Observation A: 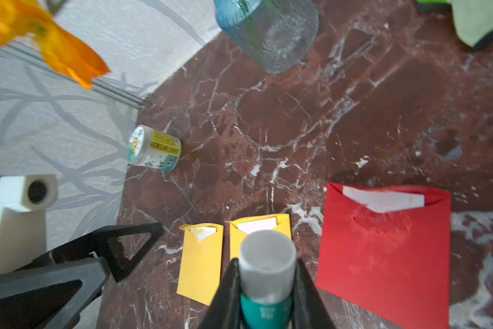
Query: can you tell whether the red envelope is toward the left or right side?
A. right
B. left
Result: A
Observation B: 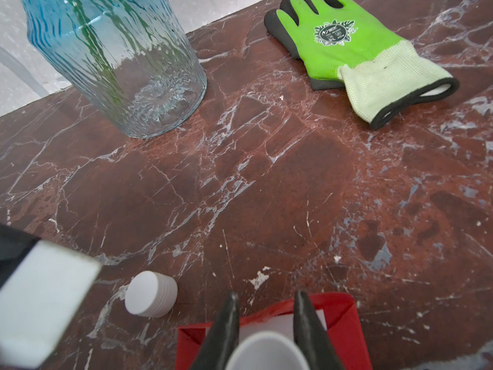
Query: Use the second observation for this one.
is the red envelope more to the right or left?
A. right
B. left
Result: A
